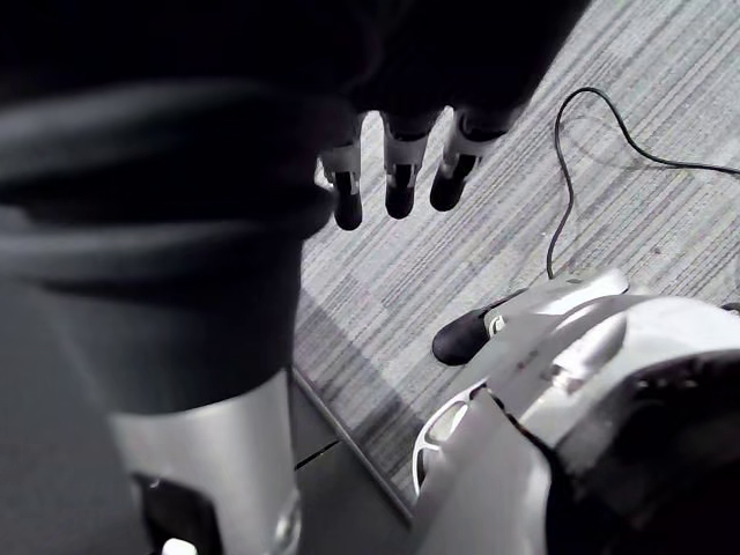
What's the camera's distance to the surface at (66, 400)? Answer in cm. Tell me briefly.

Close to 20.7 centimeters.

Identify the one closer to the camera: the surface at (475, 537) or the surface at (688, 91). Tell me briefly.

Looks like the surface at (475, 537).

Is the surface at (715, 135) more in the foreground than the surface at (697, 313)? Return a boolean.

False

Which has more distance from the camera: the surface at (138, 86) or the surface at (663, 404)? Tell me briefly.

Looks like the surface at (663, 404).

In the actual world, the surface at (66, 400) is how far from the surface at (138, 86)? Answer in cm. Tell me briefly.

About 24.2 centimeters apart.

